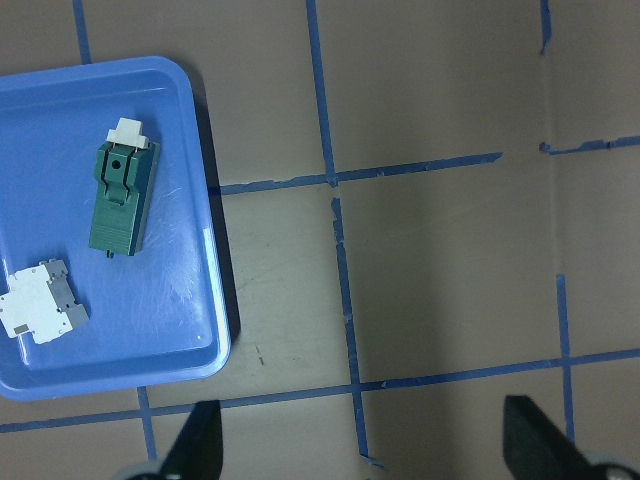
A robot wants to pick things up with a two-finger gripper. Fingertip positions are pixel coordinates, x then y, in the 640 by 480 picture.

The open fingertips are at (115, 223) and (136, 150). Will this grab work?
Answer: No

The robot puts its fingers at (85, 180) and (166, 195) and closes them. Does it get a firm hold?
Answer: Yes

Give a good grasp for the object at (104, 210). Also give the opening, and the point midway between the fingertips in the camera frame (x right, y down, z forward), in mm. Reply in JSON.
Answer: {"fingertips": [[87, 178], [163, 196]], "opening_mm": 80, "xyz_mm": [-206, -54, 479]}

